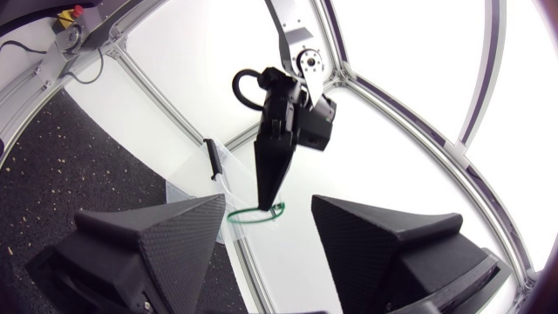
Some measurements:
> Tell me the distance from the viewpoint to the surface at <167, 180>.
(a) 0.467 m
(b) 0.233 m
a
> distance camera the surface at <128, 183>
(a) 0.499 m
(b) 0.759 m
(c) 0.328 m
c
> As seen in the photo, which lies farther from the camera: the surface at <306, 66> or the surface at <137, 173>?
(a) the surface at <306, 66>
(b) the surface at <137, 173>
b
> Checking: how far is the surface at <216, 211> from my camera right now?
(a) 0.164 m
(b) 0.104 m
b
